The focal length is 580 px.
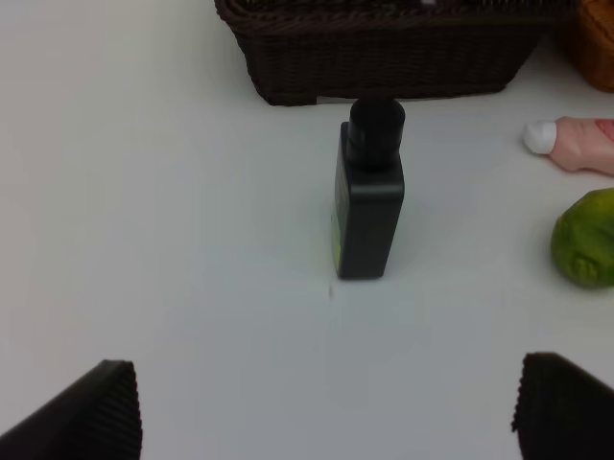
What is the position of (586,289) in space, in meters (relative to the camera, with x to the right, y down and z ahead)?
(0.197, 0.040, 0.422)

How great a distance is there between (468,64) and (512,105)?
6.9 cm

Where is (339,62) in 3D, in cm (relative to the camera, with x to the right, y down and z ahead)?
(2.2, -13.9, 47.5)

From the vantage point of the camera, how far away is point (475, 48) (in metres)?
0.476

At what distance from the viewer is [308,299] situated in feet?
1.339

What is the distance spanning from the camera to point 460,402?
0.370 meters

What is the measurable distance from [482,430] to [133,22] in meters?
0.483

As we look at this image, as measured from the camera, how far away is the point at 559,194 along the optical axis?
1.553 ft

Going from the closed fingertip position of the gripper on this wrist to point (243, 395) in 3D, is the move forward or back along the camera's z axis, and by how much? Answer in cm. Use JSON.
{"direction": "forward", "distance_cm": 24.3}

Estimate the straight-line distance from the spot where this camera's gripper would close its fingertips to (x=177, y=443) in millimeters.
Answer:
257

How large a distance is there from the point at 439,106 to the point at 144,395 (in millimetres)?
348

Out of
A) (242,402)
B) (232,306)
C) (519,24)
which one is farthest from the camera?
(519,24)

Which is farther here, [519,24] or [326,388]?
[519,24]

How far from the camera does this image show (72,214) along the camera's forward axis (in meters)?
0.441

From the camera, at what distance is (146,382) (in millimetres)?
369

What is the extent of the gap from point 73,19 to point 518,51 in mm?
419

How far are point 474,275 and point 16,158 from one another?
1.209 ft

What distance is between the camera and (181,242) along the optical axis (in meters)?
0.431

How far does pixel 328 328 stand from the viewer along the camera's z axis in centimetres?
39.6

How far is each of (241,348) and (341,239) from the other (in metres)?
0.099

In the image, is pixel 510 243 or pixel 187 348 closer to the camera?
pixel 187 348

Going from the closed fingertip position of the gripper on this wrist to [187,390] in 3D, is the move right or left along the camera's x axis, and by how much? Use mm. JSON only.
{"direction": "left", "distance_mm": 82}

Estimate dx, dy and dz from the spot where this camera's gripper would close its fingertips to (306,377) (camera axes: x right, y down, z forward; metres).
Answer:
(-0.007, 0.062, 0.251)

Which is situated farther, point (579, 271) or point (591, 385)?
point (579, 271)

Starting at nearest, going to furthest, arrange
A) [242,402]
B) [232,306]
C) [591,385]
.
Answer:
[591,385]
[242,402]
[232,306]

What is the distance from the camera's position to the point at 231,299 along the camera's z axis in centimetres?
40.5

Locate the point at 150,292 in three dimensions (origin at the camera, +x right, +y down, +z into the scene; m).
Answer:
(-0.113, 0.041, 0.406)
